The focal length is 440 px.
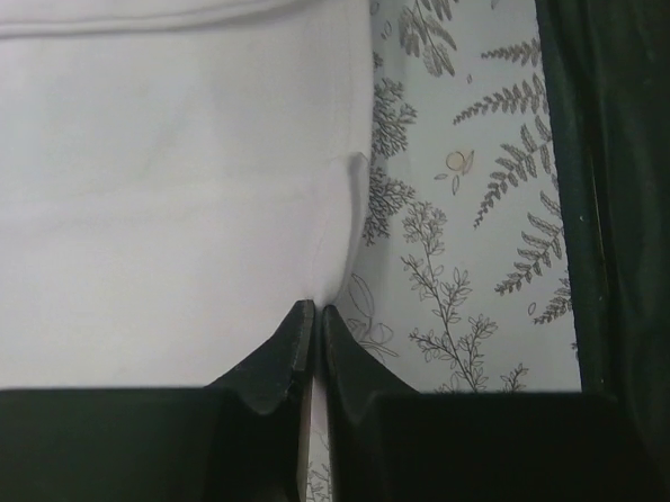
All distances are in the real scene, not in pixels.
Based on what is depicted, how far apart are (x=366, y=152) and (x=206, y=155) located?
0.070 metres

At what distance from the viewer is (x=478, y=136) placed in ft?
0.596

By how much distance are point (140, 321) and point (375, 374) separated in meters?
0.152

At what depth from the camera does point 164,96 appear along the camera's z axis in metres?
0.195

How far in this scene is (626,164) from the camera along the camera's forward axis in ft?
0.577

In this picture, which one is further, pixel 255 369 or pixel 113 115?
pixel 113 115

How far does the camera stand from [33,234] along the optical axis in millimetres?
205

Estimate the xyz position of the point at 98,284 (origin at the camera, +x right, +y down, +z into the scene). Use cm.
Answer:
(-11.1, 1.6, 20.2)

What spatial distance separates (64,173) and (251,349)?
0.395 ft

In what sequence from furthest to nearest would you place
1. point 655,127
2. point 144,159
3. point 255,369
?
point 144,159, point 655,127, point 255,369

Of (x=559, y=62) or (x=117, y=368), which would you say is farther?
(x=117, y=368)

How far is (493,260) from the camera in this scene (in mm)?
183

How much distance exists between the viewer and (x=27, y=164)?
20.4 cm

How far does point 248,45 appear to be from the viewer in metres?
0.190

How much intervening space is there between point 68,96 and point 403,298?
17.9cm

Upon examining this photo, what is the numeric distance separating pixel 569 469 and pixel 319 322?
0.322 ft

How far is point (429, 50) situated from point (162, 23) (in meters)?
0.117

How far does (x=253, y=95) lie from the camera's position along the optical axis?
0.626 feet

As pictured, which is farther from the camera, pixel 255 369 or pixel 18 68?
pixel 18 68

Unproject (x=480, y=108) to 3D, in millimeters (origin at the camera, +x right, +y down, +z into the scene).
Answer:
(59, -58, 181)

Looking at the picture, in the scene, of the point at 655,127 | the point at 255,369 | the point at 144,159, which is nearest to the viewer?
the point at 255,369

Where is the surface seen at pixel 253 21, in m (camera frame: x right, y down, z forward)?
(-0.035, -0.099, 0.190)

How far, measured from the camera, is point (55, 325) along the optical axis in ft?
0.674
